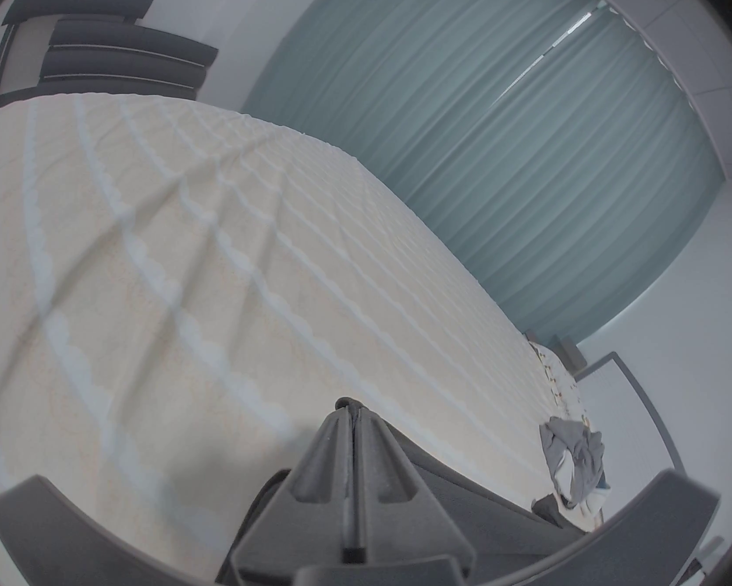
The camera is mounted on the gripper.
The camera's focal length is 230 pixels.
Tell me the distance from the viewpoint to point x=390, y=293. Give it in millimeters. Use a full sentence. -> In this image, the depth of point x=390, y=293 is roughly 350 mm.
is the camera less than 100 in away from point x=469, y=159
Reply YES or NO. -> YES
